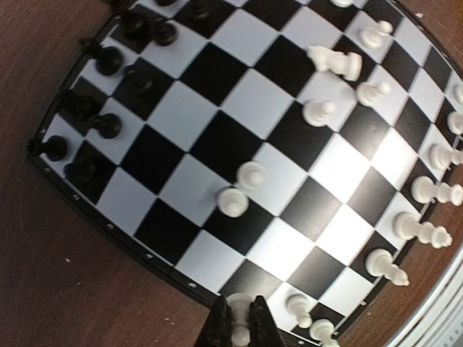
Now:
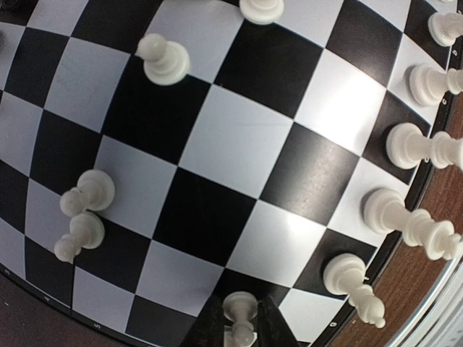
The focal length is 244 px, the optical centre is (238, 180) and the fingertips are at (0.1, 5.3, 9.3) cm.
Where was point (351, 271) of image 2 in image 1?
[385, 258]
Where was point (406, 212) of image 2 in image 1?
[420, 225]
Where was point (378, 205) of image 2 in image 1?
[404, 221]
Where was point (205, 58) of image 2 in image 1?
[336, 117]
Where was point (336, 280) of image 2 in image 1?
[374, 263]
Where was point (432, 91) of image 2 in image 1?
[443, 161]
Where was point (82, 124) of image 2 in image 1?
[250, 129]
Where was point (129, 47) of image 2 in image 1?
[295, 94]
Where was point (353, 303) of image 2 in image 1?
[387, 276]
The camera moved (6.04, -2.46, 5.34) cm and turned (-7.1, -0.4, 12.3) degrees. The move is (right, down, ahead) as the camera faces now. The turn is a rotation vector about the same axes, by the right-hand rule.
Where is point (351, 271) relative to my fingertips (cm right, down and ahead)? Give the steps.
In image 1: (385, 258)
Lens distortion: noticeable, but triangulation still works here
Corrected for the turn = (385, 258) rotated by (7.1, 0.4, -12.3) degrees = (394, 194)
Parallax in y = 194 - 271 = -77 px
Pixels from centre = 194 - 180 = 14 px
Depth = (focal length × move down - pixels from centre × move ahead) / parallax = (244 × (-2.46) - 14 × 5.34) / (-77) = (-600.24 - 74.76) / (-77) = -675 / (-77) = 8.8 cm
Right of the camera ≈ 4.6 cm
Down from the camera ≈ 3.7 cm
Offset = (right, down, depth) - fingertips = (4.6, 3.7, 8.8) - (0.1, 5.3, 9.3) = (4.5, -1.6, -0.5) cm
Between the fingers? maybe
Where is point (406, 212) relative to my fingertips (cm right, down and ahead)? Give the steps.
In image 1: (420, 225)
Lens distortion: too large to triangulate
Depth ≈ 7.5 cm
Right of the camera ≈ 6.3 cm
Down from the camera ≈ 1.2 cm
Offset = (right, down, depth) - fingertips = (6.3, 1.2, 7.5) - (0.1, 5.3, 9.3) = (6.2, -4.1, -1.8) cm
Between the fingers? no
